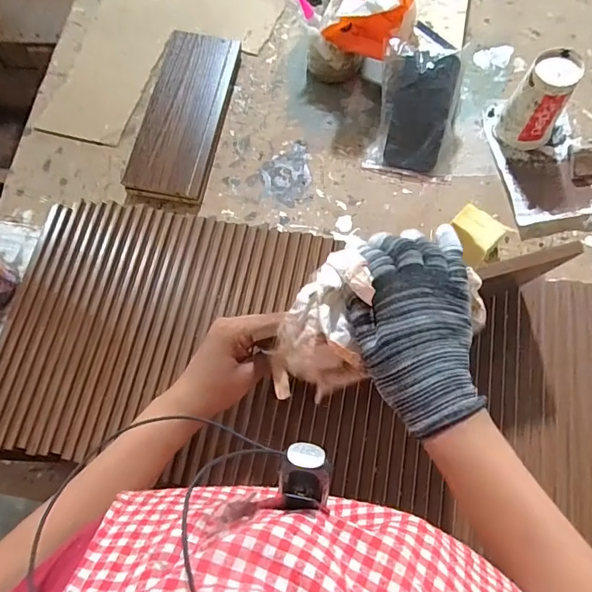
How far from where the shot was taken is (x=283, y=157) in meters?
0.71

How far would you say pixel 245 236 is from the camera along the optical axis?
538 millimetres

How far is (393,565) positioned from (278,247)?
0.38m

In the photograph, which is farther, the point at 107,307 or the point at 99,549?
the point at 107,307

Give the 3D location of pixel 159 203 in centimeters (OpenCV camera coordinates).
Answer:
(-21.1, -14.4, 69.0)

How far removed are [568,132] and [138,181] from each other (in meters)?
0.67

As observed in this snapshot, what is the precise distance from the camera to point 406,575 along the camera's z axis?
0.20 m

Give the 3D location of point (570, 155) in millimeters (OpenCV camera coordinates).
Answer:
(416, -212, 675)

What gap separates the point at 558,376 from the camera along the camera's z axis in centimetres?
46.2

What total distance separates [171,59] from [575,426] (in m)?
0.77

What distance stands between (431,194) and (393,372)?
0.42m

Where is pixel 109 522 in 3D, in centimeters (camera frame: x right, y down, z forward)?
(-10.0, 12.1, 23.9)

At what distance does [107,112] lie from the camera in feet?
2.41

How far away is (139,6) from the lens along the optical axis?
0.81 meters

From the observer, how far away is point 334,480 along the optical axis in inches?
13.89

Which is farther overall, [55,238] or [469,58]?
[469,58]

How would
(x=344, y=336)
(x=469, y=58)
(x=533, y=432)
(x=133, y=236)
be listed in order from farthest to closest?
(x=469, y=58)
(x=133, y=236)
(x=533, y=432)
(x=344, y=336)

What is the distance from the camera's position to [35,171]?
702mm

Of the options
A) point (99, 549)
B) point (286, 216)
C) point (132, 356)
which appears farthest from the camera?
point (286, 216)

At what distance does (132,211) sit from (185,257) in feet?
0.31

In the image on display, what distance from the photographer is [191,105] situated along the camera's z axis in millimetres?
712

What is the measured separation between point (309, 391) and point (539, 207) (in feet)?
1.64

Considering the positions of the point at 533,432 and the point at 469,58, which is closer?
the point at 533,432
